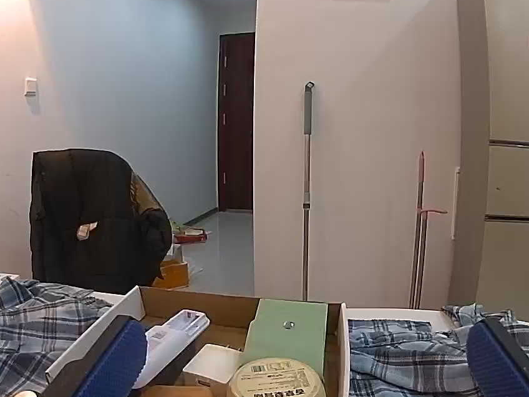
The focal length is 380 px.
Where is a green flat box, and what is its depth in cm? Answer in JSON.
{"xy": [289, 332], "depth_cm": 33.7}
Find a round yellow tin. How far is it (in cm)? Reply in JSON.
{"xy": [276, 394], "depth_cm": 24.1}
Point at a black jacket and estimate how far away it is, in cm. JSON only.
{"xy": [92, 216], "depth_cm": 137.9}
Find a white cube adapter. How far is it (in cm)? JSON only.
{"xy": [211, 369], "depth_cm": 30.3}
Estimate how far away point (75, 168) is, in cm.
135.7
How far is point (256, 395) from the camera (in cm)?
23.9
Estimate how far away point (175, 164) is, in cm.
353.8
